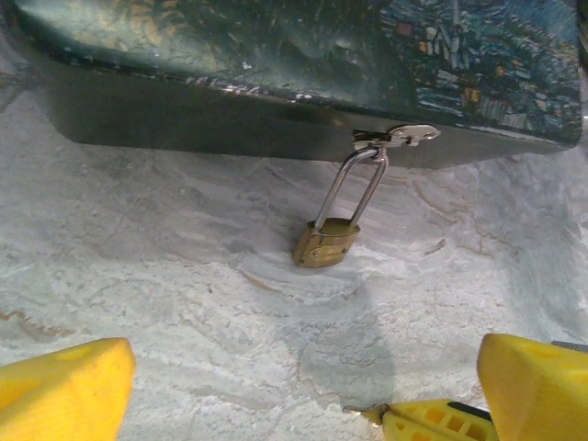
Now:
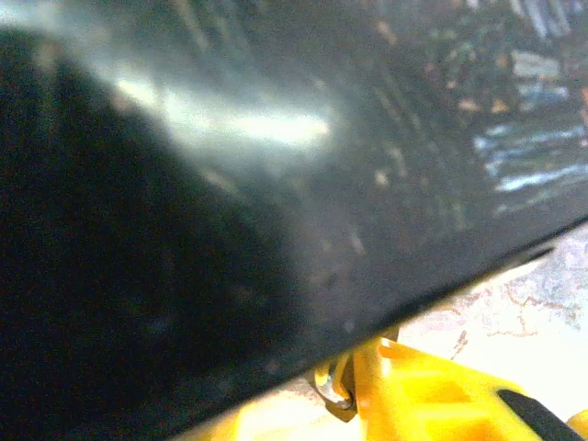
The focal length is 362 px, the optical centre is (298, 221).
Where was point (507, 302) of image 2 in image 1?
[473, 231]
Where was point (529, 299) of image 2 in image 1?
[489, 234]
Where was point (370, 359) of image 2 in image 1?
on the gripper
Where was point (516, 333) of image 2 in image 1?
[475, 251]
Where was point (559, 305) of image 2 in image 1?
[509, 244]
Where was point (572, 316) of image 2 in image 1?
[516, 253]
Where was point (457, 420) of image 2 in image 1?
on the gripper
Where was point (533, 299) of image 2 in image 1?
[491, 234]
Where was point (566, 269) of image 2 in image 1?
[519, 223]
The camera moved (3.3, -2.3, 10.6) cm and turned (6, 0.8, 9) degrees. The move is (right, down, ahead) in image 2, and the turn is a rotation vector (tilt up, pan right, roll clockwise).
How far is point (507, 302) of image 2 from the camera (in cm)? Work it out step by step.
Same point in image 1: (473, 231)
Lens distortion: small
Corrected for the turn = (473, 231) rotated by (-6, -0.8, -9) degrees = (470, 242)
Parallax in y = 242 - 302 = -60 px
Pixels from centre = 242 - 221 = 21 px
Depth = (focal length · move down - pixels from centre · move ahead) / parallax = (362 · (-2.3) - 21 · 10.6) / (-60) = (-832.6 - 222.6) / (-60) = -1055.2 / (-60) = 17.6 cm
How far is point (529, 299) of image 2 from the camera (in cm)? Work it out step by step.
Same point in image 1: (489, 234)
Lens distortion: small
Corrected for the turn = (489, 234) rotated by (-6, -0.8, -9) degrees = (486, 242)
Parallax in y = 242 - 299 = -57 px
Pixels from centre = 242 - 221 = 21 px
Depth = (focal length · move down - pixels from centre · move ahead) / parallax = (362 · (-2.3) - 21 · 10.6) / (-57) = (-832.6 - 222.6) / (-57) = -1055.2 / (-57) = 18.5 cm
